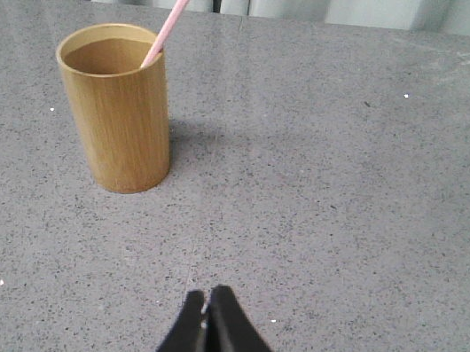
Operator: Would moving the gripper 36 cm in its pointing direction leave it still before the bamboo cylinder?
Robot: No.
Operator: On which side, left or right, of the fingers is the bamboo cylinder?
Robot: Left.
